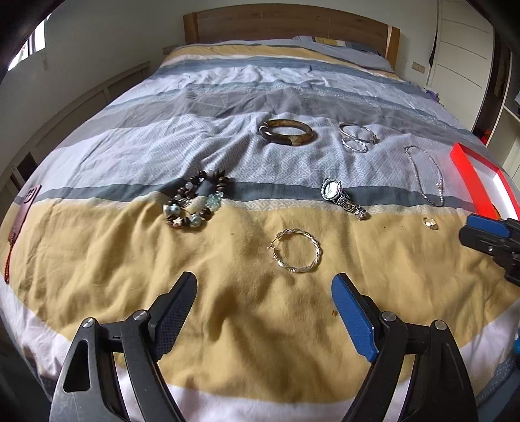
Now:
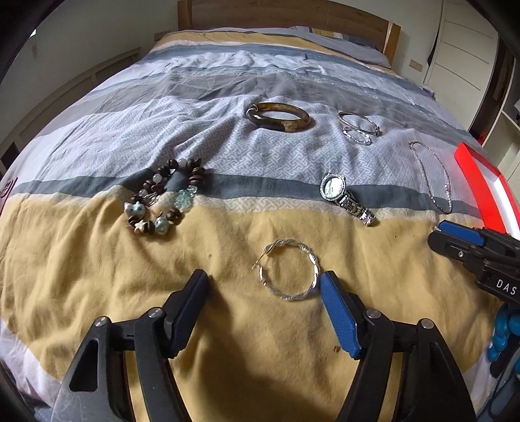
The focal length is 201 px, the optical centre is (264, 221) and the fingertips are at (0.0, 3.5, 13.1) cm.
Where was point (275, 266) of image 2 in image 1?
[285, 247]
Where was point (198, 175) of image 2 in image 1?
[224, 183]
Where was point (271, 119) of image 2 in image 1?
[279, 135]
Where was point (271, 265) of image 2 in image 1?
[281, 247]
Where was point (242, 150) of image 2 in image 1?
[257, 162]
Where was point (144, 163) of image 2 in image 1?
[175, 173]
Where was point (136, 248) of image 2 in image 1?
[174, 238]
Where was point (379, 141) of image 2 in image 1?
[375, 148]
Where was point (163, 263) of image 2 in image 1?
[196, 247]
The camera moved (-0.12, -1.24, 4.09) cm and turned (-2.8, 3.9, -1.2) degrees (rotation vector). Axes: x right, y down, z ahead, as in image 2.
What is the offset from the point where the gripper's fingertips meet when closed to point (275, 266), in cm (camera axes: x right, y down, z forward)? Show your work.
Match in image 1: (285, 247)
Lens distortion: small
Without the rotation = (285, 247) rotated by (2.8, -3.9, 1.2) degrees = (271, 237)
Parallax in y = 237 - 266 = -29 px
Pixels from centre = 237 - 221 = 16 px
Depth = (focal length × move down - pixels from centre × move ahead) / parallax = (201 × (-1.24) - 16 × 4.09) / (-29) = (-249.24 - 65.44) / (-29) = -314.68 / (-29) = 10.9 cm
Right of the camera = (x - centre x) × depth / focal length = (275 - 264) × 10.9 / 201 = 0.6 cm
Down from the camera = (y - centre y) × depth / focal length = (266 - 221) × 10.9 / 201 = 2.4 cm
From the fingertips = (right, down, depth) - fingertips = (0.6, 2.4, 10.9) - (0.0, 3.5, 13.1) = (0.6, -1.1, -2.2) cm
If I closed now, would that point be between the fingertips? maybe
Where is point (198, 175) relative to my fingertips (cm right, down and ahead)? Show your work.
Match in image 1: (224, 183)
Lens distortion: too large to triangulate
Depth ≈ 15.4 cm
Right of the camera ≈ -5.3 cm
Down from the camera ≈ -3.7 cm
From the fingertips = (right, down, depth) - fingertips = (-5.3, -3.7, 15.4) - (0.0, 3.5, 13.1) = (-5.3, -7.2, 2.3) cm
If I closed now, would that point be between the fingertips? no
